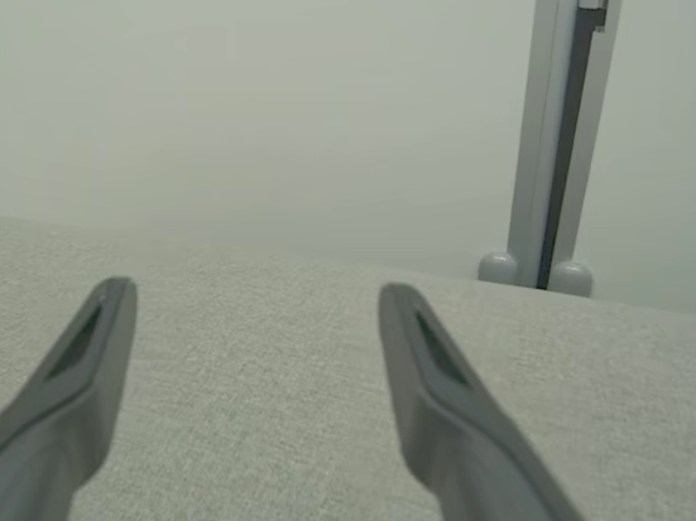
With the point at <649, 490> as zero, what's the depth of the point at <272, 392>? Answer: Approx. 0.044 meters
Which one is more distant from the lens: the point at <54, 128> or the point at <670, 35>? Answer: The point at <54, 128>
Find the distance between the point at <615, 68> and the camera. Answer: Approx. 0.569 meters
